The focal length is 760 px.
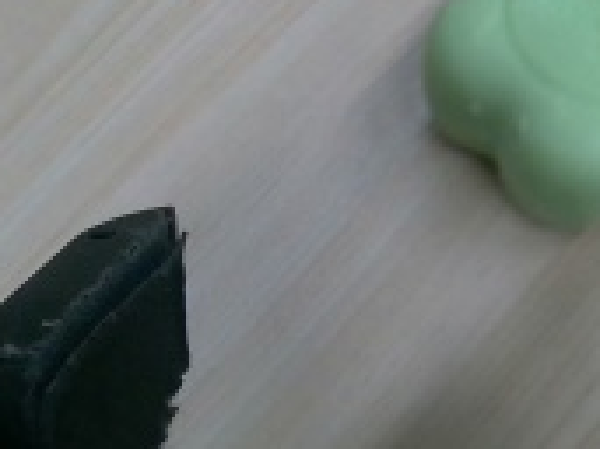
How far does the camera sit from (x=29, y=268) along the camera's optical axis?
0.567ft

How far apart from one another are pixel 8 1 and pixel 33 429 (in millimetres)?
155

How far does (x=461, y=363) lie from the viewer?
0.498 feet

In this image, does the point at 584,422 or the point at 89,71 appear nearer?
the point at 584,422

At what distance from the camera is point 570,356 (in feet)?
0.487

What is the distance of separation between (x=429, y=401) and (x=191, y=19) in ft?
0.346

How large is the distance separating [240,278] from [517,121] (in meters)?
0.067

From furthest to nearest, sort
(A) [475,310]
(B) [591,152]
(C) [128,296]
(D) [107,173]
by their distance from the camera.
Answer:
(D) [107,173] → (A) [475,310] → (B) [591,152] → (C) [128,296]

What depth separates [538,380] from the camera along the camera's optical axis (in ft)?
0.485

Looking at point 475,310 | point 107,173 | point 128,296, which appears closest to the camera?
point 128,296

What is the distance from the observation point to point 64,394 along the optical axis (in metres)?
0.071

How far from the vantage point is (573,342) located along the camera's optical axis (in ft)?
0.489

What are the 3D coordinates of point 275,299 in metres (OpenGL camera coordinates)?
(-0.004, -0.016, -0.162)

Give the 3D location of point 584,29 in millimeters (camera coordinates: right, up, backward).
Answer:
(51, 35, -131)

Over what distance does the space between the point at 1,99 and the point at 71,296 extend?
0.413 feet

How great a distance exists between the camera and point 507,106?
0.440 ft

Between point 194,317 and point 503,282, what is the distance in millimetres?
65

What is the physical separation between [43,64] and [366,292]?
95mm

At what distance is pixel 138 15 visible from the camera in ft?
0.621

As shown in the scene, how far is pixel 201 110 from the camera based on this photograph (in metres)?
0.179

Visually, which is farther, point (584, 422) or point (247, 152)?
point (247, 152)

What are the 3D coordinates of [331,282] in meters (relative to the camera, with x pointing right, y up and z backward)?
(0.007, -0.012, -0.161)

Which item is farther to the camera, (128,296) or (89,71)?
(89,71)
